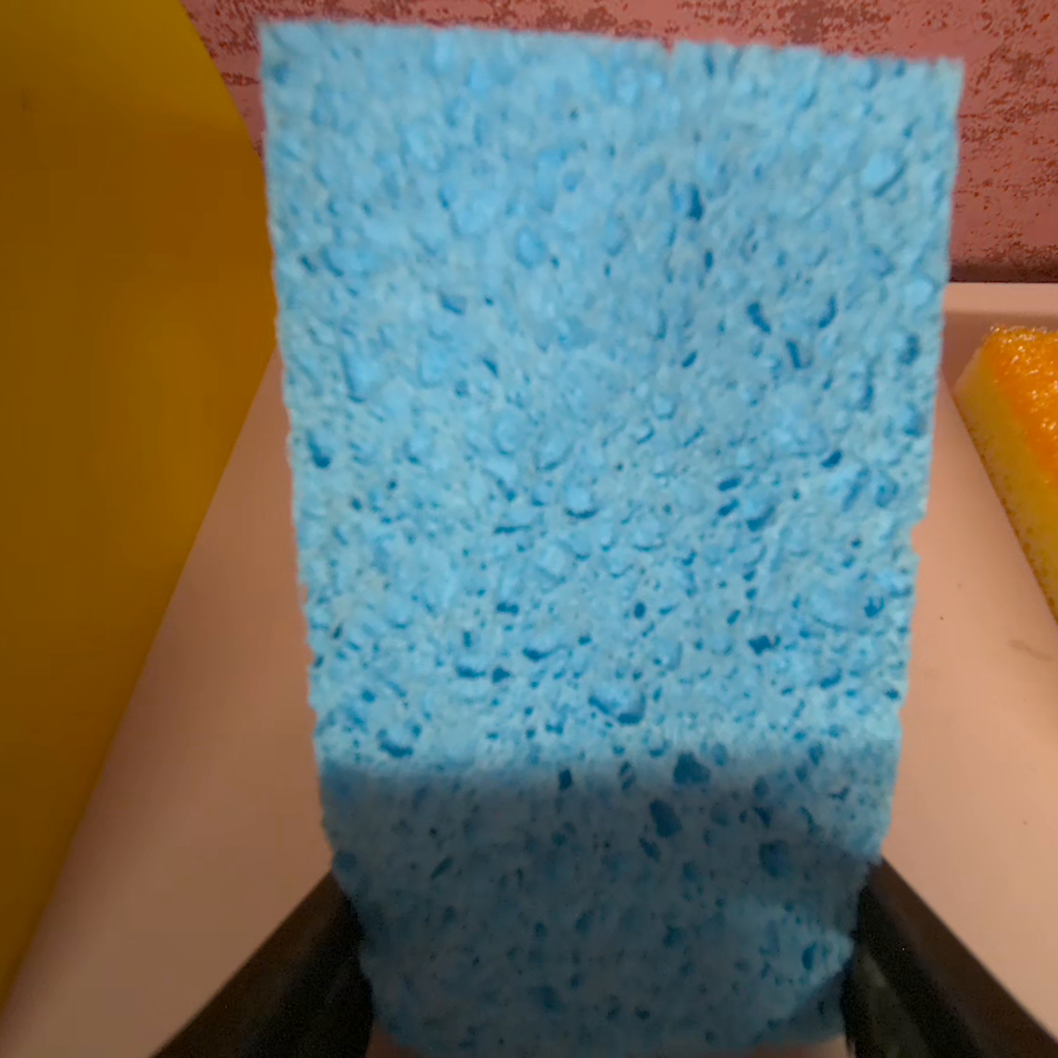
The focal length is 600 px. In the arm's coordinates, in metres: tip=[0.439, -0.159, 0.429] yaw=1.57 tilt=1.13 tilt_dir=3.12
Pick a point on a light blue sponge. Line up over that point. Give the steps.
Light blue sponge: at (592, 458)
Spot straight below the gripper: (608, 861)
Gap right in the picture: about -0.003 m
Gap up in the picture: about 0.027 m
Picture right, in the arm's axes = (cos(yaw), sin(yaw)) = (cos(1.57), sin(1.57)) = (0.001, 1.000)
Picture up, in the arm's axes = (-sin(yaw), cos(yaw)) = (-1.000, 0.001)
Move = gap right * picture right + gap up * picture up = -0.003 * (0.001, 1.000) + 0.027 * (-1.000, 0.001) = (-0.027, -0.003) m
New position = tip + move = (0.439, -0.159) + (-0.027, -0.003) = (0.412, -0.162) m
Distance to move = sqrt((-0.027)^2 + (-0.003)^2) = 0.027 m
Already lined up (within 0.02 m)? 0.027 >= 0.02, so no
